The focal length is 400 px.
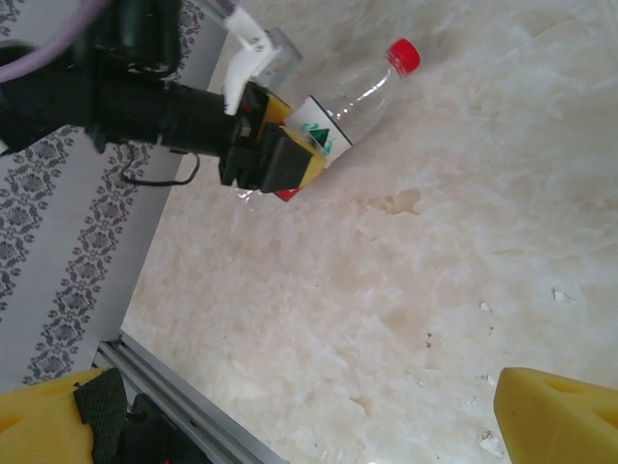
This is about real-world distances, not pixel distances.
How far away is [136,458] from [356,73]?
1.672 ft

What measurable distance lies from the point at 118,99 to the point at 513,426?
320 millimetres

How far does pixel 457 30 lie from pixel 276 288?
34.1 centimetres

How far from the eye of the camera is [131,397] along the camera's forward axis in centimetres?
60.6

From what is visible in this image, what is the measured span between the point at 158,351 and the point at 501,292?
0.50 meters

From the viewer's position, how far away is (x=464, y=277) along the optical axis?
0.32 metres

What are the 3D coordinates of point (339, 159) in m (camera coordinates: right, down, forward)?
(0.035, -0.085, 0.466)

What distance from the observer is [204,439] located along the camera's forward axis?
0.47 metres

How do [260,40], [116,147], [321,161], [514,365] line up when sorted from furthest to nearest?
[116,147] > [321,161] > [260,40] > [514,365]

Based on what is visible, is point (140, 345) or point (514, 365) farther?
point (140, 345)

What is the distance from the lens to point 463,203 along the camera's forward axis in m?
0.34

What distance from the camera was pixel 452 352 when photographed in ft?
1.02

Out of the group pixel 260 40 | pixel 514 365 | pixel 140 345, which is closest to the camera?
pixel 514 365

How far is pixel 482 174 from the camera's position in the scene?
341 mm

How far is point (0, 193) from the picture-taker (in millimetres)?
624

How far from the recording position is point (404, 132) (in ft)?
1.36

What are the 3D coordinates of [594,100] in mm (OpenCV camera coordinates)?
(217, -100, 299)

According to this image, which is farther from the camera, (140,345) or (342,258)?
(140,345)

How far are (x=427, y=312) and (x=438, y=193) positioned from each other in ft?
0.36

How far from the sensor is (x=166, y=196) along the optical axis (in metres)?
0.81

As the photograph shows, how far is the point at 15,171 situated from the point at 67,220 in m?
0.11

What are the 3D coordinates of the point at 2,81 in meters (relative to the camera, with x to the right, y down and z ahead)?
(-0.196, -0.096, 0.251)

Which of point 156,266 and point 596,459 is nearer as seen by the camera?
point 596,459
